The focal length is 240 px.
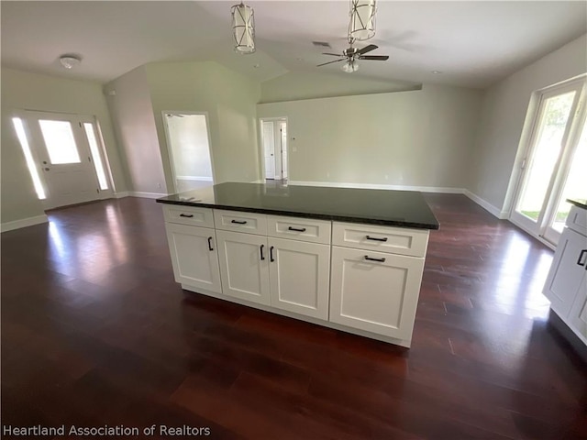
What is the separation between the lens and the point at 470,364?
148 centimetres

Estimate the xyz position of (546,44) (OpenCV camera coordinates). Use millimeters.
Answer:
(3186, -2215, 3008)

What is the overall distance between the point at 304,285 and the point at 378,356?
649mm

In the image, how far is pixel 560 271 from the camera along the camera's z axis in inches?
71.2

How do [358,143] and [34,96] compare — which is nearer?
[34,96]

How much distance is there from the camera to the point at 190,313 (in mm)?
1990

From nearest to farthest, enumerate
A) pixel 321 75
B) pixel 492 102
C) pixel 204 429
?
pixel 204 429, pixel 492 102, pixel 321 75

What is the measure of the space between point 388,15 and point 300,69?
4247 millimetres

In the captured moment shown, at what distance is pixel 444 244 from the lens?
323 centimetres

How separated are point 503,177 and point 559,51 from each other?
1.94 metres

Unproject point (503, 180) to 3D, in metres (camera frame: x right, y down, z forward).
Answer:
(3.83, -0.73, 4.34)

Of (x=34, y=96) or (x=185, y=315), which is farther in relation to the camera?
(x=34, y=96)

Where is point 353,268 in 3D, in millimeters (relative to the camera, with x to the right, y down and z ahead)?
(386, 309, 1533)

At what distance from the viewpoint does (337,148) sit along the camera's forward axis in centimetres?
705

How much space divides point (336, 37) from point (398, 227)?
153 inches

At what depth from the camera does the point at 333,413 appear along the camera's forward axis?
4.02 ft

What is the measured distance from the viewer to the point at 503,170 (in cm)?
442

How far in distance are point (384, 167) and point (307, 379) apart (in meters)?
6.43

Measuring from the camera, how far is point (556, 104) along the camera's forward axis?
135 inches

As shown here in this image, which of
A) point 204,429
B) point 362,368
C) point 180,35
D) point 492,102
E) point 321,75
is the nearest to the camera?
point 204,429

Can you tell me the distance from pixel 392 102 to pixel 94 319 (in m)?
7.24

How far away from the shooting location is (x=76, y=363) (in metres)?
1.54
